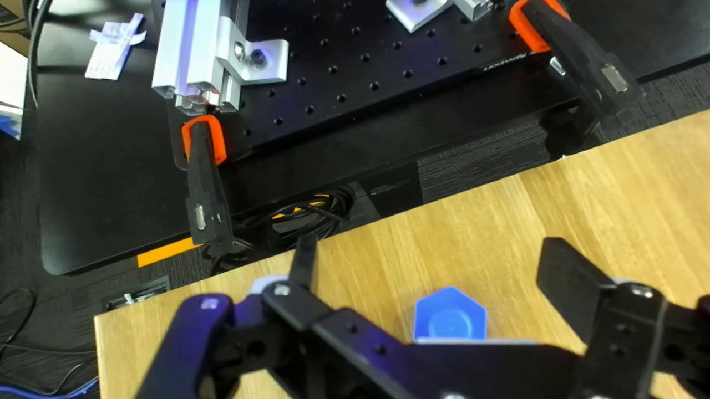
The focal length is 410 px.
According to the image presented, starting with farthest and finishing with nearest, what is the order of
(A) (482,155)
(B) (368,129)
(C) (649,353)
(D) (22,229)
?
(D) (22,229), (A) (482,155), (B) (368,129), (C) (649,353)

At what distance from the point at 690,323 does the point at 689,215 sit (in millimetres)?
188

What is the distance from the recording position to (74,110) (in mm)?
376

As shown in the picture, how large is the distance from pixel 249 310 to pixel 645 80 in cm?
30.6

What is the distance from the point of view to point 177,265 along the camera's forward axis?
3.936 feet

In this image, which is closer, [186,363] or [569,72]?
[186,363]

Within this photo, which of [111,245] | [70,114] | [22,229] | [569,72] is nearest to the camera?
[569,72]

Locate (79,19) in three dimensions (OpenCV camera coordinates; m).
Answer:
(-0.273, -0.180, 0.404)

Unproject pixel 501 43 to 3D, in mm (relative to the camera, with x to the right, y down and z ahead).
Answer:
(103, -112, 288)

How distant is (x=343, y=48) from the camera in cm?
31.3

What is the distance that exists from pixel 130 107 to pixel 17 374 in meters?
1.313

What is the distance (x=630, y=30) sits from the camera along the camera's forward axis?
284 millimetres

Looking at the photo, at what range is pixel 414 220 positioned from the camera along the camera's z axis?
0.954 ft

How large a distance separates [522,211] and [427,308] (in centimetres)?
9.3

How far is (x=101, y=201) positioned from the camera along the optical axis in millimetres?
342

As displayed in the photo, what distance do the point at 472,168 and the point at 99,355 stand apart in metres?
0.906

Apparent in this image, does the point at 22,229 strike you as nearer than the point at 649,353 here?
No

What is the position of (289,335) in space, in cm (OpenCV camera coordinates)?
(-1.7, 3.5, 10.6)

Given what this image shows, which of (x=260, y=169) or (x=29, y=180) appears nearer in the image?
(x=260, y=169)

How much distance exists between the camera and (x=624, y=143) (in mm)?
274

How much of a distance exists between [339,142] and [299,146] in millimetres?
32

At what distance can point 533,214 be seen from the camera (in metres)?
0.275

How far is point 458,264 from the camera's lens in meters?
0.278
